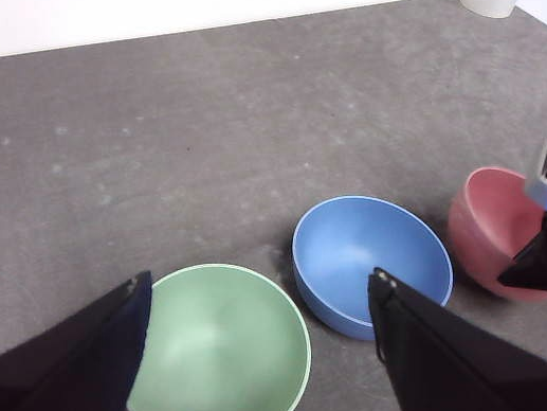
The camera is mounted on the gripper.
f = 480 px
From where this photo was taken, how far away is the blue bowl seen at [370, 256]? 20.4 in.
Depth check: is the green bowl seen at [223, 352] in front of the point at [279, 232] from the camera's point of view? Yes.
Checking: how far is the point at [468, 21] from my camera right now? 37.8 in.
